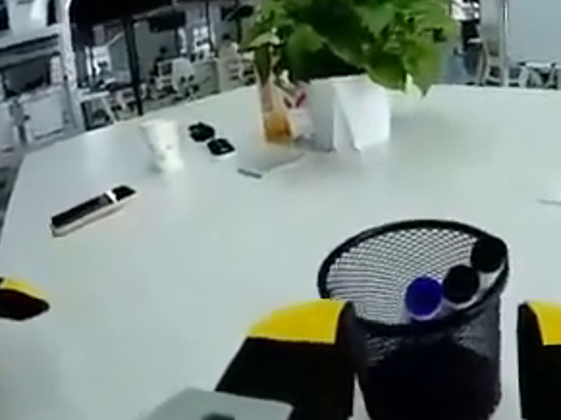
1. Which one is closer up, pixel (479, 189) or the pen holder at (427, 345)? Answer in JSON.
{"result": "pen holder at (427, 345)"}
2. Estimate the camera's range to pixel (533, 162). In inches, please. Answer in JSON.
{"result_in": 18.5}
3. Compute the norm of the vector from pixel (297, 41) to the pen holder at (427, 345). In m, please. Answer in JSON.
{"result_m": 0.495}
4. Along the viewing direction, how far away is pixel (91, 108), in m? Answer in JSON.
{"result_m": 4.790}
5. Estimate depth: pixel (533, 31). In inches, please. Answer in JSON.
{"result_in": 39.2}
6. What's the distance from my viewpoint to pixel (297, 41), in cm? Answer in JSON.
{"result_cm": 54.9}
